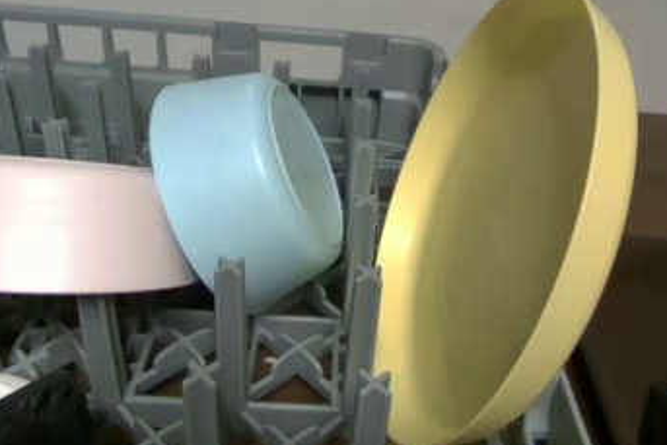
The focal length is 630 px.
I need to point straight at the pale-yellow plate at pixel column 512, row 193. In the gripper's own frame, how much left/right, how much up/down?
Shift 6.4 cm to the right and 4.5 cm down.
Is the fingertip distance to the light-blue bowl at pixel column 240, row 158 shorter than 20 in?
yes
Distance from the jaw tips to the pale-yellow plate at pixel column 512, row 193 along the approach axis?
Around 16.3 cm forward.
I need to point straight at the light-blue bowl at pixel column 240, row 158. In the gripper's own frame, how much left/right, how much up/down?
The alignment correction needed for the light-blue bowl at pixel column 240, row 158 in gripper coordinates is 4.8 cm to the left and 3.1 cm down.
